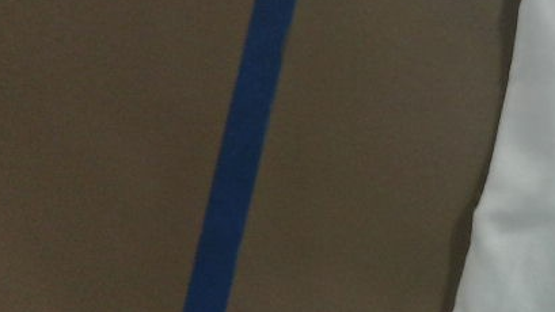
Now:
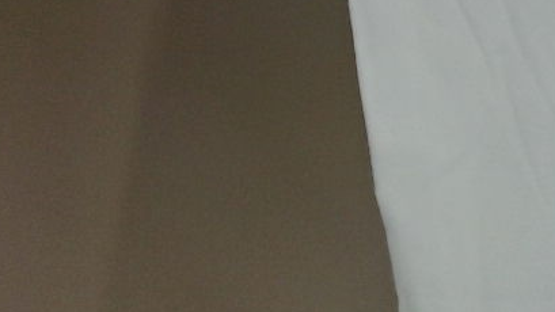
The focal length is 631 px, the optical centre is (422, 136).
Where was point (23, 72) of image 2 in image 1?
out of view
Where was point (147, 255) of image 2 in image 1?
out of view
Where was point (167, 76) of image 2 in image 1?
out of view
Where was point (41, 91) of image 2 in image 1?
out of view
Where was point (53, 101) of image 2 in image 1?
out of view
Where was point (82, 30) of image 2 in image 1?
out of view
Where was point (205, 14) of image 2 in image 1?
out of view
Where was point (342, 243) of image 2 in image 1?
out of view
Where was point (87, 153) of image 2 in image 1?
out of view
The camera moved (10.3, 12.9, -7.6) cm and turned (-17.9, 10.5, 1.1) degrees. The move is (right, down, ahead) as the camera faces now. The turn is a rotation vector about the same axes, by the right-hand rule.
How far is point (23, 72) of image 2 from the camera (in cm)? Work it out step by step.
Same point in image 1: out of view, so can't triangulate
Depth ≈ 26.0 cm
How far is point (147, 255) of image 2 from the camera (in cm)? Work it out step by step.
Same point in image 1: out of view, so can't triangulate
Depth ≈ 29.2 cm
